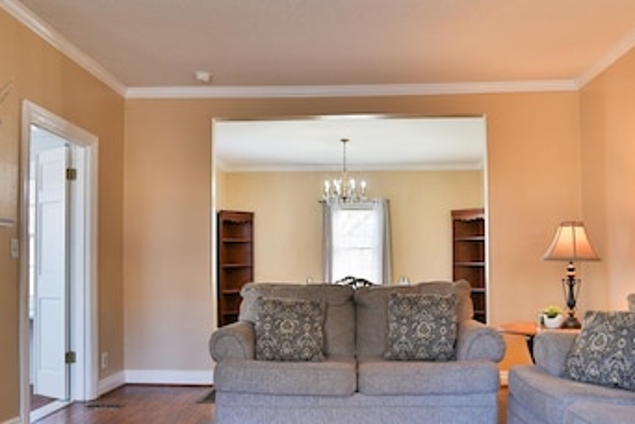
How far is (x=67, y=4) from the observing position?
364cm

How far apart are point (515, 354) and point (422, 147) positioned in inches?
118

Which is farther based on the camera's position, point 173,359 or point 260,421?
point 173,359

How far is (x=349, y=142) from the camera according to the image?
668cm

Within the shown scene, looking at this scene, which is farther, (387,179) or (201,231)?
(387,179)

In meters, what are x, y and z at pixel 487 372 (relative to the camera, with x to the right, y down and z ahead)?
(1.02, 0.97, 3.23)

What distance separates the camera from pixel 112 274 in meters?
4.83

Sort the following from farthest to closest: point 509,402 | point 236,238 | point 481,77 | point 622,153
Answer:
point 236,238 → point 481,77 → point 622,153 → point 509,402

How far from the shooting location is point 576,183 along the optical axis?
15.5 feet

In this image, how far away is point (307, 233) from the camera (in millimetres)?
8355

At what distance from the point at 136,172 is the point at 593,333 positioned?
12.9ft

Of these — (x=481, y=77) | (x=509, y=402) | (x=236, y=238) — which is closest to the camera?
(x=509, y=402)

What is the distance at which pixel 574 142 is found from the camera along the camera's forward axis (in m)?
4.76

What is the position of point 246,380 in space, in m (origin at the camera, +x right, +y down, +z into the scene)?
(-0.42, 1.02, 3.32)

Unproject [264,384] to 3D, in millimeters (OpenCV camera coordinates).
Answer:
(-312, 1036, 3303)

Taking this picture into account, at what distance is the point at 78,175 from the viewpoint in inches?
179

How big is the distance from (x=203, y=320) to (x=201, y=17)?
2.49m

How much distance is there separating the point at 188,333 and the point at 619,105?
3.91 m

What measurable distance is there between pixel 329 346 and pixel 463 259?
4378mm

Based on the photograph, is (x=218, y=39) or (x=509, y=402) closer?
(x=509, y=402)

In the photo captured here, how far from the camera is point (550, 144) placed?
4787mm

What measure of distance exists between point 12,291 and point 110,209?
1428 mm

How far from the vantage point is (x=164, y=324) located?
497 centimetres
